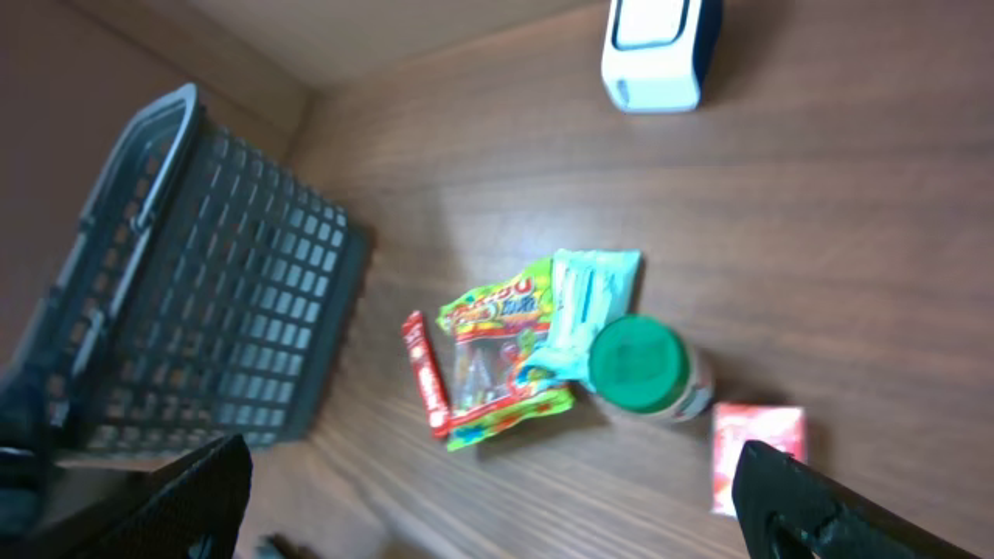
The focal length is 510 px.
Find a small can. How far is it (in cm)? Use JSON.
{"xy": [649, 374], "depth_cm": 33.3}
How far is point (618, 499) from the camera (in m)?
0.400
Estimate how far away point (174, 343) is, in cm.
52.9
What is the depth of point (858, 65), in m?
0.398
